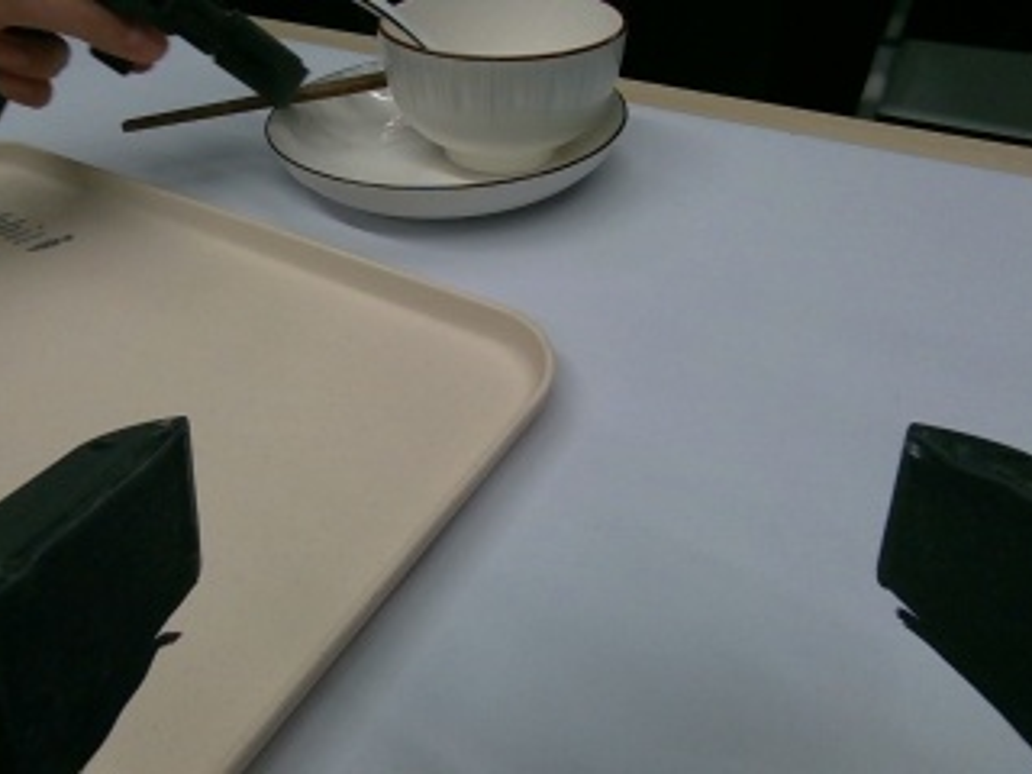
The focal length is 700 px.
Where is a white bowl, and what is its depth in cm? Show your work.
Position in the image: (504, 95)
Edges: (391, 87), (614, 87)
Apparent size = 614 − 391 = 223 px
Real size ≈ 10.0 cm
Distance from the camera = focal length × real size ÷ apparent size = 700 × 10.0 ÷ 223 = 31.4 cm
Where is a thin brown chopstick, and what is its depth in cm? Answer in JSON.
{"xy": [324, 88], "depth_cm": 36.7}
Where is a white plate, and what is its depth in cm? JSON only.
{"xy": [349, 149], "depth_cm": 37.0}
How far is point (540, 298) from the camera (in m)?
0.278
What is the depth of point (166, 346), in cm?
26.3
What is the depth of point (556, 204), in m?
0.330
